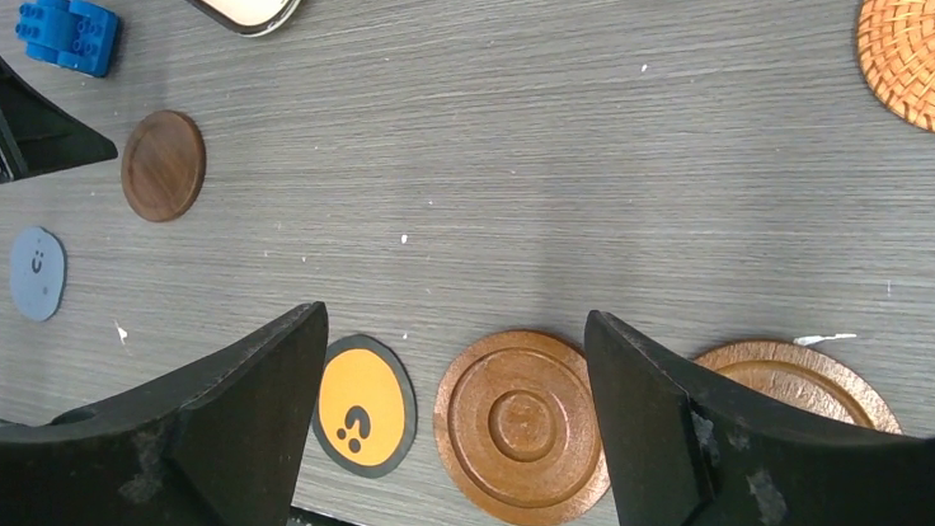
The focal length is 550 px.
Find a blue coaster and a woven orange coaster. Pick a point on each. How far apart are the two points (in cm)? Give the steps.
Blue coaster: at (37, 256), depth: about 50.3 cm
Woven orange coaster: at (928, 18), depth: about 24.7 cm
Difference in the image plane: about 61.4 cm
Depth difference = 50.3 - 24.7 = 25.6 cm
Straight-line distance = sqrt(difference in the image plane^2 + depth difference^2) = sqrt(61.4^2 + 25.6^2) = 66.5 cm
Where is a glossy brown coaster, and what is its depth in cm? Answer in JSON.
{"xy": [512, 416], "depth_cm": 31.6}
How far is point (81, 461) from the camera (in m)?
0.056
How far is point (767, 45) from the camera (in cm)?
27.6
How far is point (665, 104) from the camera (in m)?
0.294
